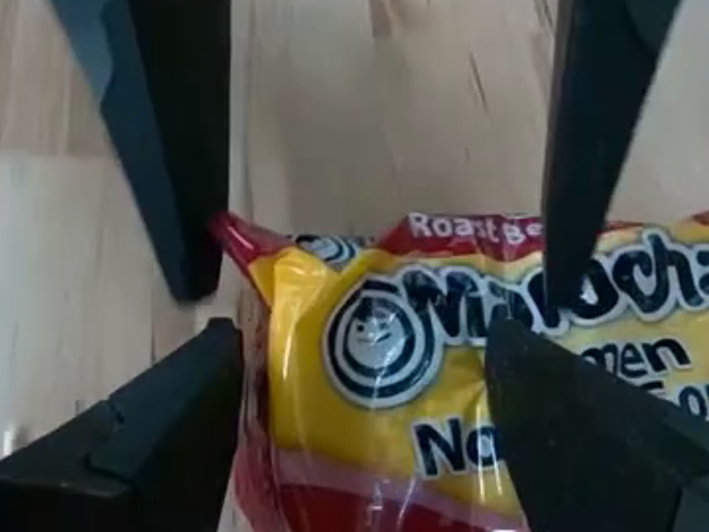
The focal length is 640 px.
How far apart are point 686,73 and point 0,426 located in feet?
0.595

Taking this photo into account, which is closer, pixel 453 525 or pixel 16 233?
pixel 453 525

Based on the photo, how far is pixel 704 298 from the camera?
0.117 meters

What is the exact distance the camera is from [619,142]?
0.291 feet

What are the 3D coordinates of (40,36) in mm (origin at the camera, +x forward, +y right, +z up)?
(137, -71, 52)

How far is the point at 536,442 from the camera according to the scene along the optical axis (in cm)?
8.9

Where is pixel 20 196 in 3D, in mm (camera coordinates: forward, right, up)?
(125, -68, 14)

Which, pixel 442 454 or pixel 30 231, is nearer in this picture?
pixel 442 454

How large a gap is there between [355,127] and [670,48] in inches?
3.67

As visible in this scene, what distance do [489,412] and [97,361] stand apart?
0.071 metres

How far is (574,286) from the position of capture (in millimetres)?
99

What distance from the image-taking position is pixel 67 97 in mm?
134

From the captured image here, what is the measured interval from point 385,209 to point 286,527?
70 mm

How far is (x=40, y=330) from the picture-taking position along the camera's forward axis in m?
0.117

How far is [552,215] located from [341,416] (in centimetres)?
4.4

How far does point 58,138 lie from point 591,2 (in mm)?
105

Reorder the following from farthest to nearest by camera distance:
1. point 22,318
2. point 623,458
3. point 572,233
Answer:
point 22,318 → point 572,233 → point 623,458

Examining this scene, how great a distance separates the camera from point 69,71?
13.6 cm

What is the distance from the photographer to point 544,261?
0.099m

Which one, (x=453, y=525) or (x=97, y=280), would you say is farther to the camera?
(x=97, y=280)

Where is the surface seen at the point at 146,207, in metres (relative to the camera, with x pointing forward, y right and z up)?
(0.097, -0.032, 0.009)

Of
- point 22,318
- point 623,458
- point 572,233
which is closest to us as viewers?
point 623,458

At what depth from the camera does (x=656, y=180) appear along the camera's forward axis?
15.8 cm
